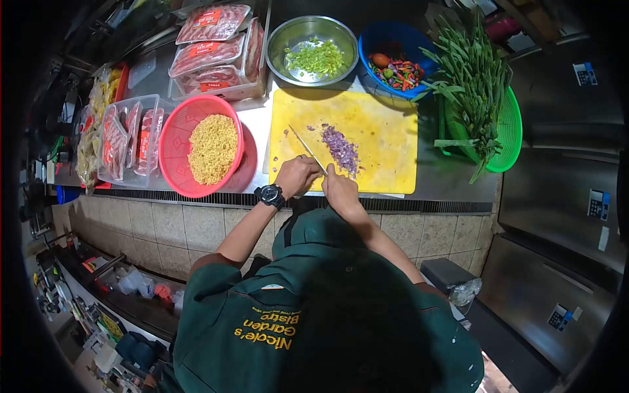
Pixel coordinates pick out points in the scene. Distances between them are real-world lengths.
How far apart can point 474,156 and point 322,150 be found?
0.447 m

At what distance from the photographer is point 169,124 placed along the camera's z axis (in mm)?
403

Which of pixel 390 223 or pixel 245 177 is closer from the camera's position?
pixel 245 177

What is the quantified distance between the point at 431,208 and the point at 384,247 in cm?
129.0

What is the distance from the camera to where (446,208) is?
4.919ft

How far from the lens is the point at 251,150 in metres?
0.548

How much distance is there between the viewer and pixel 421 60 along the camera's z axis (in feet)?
1.649

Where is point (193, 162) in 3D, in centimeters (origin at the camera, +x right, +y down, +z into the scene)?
(-38.6, -9.9, 48.8)

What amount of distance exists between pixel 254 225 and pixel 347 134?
353 millimetres

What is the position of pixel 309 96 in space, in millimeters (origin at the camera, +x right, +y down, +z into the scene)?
(-48, -287, 524)

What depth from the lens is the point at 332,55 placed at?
0.504 meters

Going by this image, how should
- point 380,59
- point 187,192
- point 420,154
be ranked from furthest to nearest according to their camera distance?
point 420,154, point 380,59, point 187,192

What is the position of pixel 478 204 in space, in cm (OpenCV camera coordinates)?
(149.0, 8.3, 154.4)

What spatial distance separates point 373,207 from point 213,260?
124.9 cm

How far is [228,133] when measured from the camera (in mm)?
489

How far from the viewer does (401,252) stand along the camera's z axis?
0.413m

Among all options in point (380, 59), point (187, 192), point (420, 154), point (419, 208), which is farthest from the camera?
point (419, 208)

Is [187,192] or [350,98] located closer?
[187,192]

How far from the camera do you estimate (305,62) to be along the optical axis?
0.503 metres

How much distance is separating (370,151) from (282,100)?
0.295 meters

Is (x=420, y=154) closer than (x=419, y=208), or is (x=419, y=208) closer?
(x=420, y=154)

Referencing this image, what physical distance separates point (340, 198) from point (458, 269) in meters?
1.484

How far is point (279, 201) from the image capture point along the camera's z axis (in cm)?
44.5
